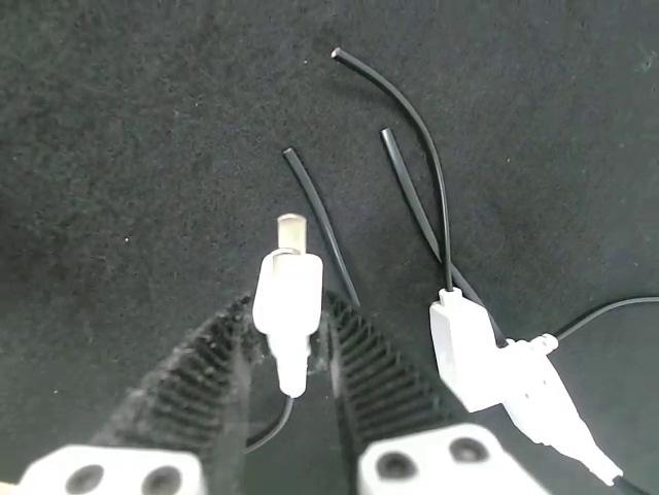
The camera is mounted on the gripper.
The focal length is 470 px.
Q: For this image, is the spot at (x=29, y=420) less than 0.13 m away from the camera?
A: No
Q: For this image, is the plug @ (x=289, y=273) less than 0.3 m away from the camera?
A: Yes
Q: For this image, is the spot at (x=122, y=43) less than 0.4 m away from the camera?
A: Yes
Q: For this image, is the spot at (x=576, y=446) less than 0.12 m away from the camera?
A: No
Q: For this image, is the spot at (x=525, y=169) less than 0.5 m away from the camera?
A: Yes
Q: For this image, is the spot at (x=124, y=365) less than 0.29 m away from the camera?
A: Yes
